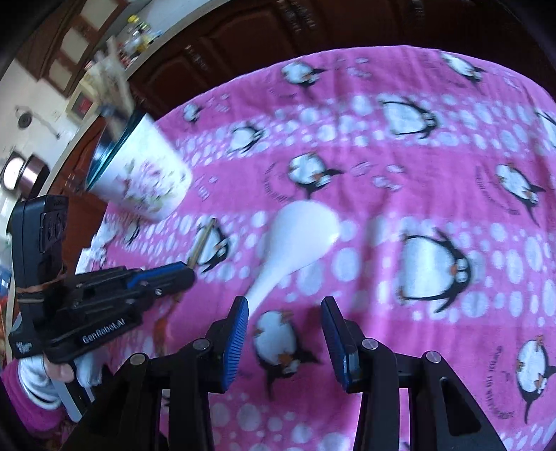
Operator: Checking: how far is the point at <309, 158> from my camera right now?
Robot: 8 inches
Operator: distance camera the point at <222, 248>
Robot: 7 inches
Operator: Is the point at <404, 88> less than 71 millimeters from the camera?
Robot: no
